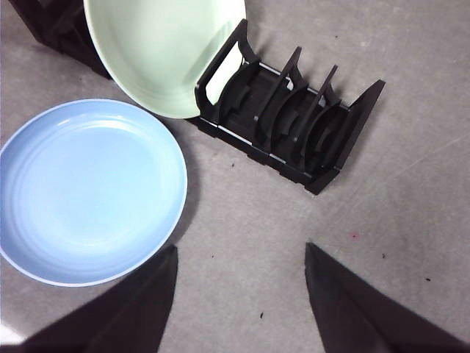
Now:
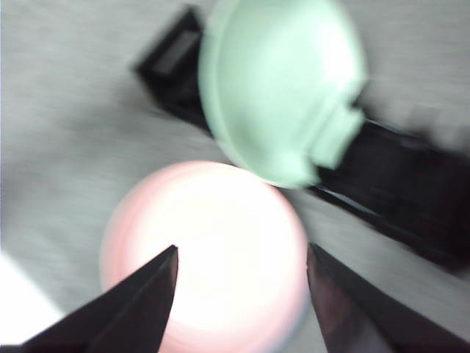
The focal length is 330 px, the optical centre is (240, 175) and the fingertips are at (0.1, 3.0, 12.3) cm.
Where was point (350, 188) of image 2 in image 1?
[231, 122]
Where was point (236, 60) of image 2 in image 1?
out of view
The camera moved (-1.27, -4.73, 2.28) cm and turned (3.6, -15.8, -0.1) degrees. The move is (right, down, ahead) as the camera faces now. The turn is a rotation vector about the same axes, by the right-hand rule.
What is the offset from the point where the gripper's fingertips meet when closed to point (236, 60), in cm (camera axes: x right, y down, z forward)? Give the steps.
Match in image 1: out of view, so can't triangulate
Estimated depth ~ 31.1 cm
Right of the camera = (x - centre x) * depth / focal length = (236 - 240) * 31.1 / 330 = -0.4 cm
Down from the camera = (y - centre y) * depth / focal length = (60 - 175) * 31.1 / 330 = -10.8 cm
Offset = (right, down, depth) - fingertips = (-0.4, -10.8, 31.1) - (0.1, 3.0, 12.3) = (-0.5, -13.8, 18.8) cm
If I closed now, would that point be between the fingertips? no
